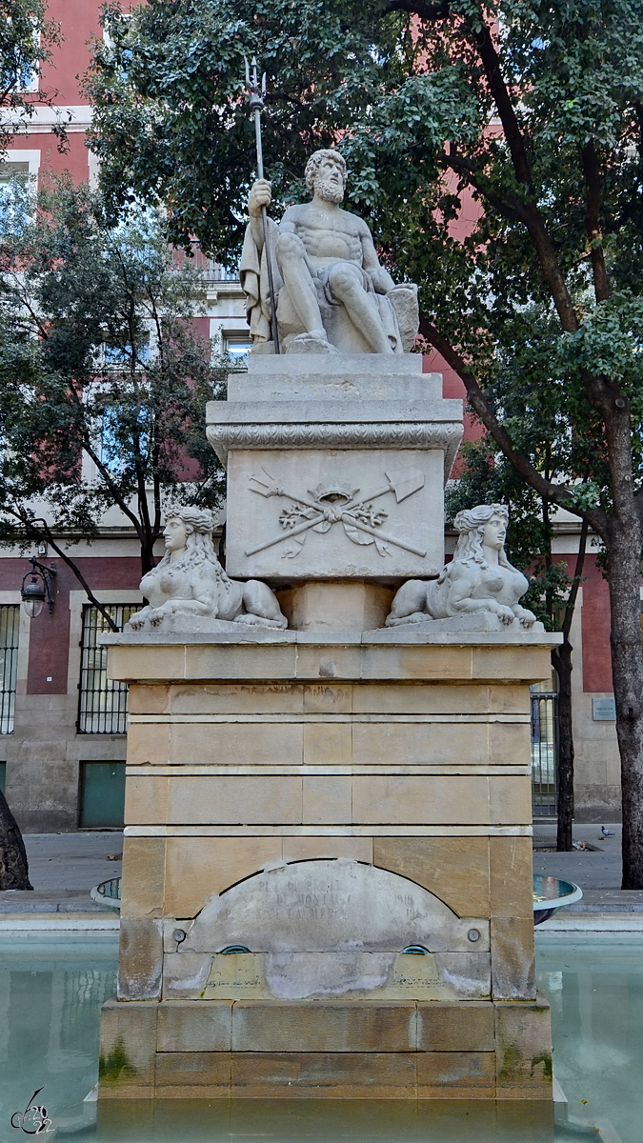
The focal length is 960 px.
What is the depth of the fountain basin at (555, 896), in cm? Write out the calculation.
Opposite edges: (536, 874), (536, 926)
Actual size ≈ 30.9 cm
Size in pixels = 926 − 874 = 52 px
Distance from the camera = focal length × actual size ÷ size in pixels = 960 × 30.9 ÷ 52 = 570.5 cm
